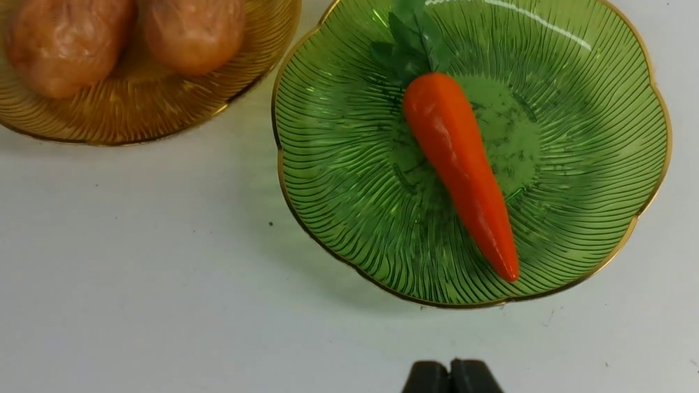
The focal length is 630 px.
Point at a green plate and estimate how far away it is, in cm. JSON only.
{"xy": [549, 66], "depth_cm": 41.9}
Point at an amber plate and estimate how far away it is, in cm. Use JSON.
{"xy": [148, 103], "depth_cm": 40.4}
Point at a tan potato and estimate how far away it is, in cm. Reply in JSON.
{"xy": [73, 20], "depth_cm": 36.8}
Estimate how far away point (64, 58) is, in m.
0.371
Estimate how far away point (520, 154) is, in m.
0.419
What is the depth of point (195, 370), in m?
0.382
